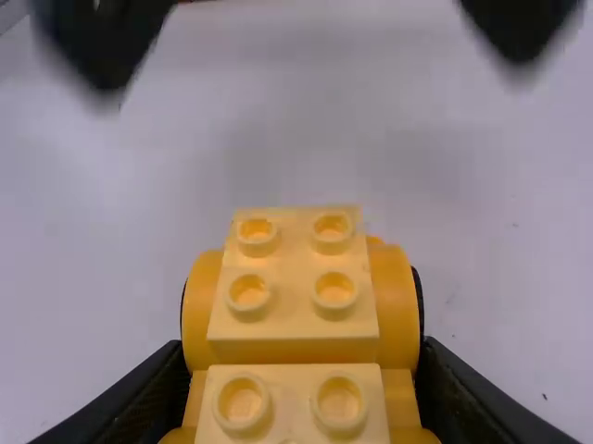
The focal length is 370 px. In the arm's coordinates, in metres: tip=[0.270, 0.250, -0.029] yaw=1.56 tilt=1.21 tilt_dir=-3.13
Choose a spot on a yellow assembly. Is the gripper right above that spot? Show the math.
Yellow assembly: pixel (295, 319)
Spot straight below the gripper: (300, 359)
Gap right in the image ≈ 0.001 m
Gap up in the image ≈ -0.003 m
Image right, in the arm's axes = (cos(yaw), sin(yaw)) = (cos(1.56), sin(1.56)) = (0.011, 1.000)
Image up, in the arm's axes = (-sin(yaw), cos(yaw)) = (-1.000, 0.011)
Move = gap right × image right + gap up × image up = 0.001 × (0.011, 1.000) + (-0.003) × (-1.000, 0.011) = (0.003, 0.001) m
Goal = tip + move = (0.270, 0.250) + (0.003, 0.001) = (0.273, 0.251) m
Length of the move = √(0.003² + 0.001²) = 0.003 m
Lined up (within 0.02 m)? 0.003 < 0.02, so yes
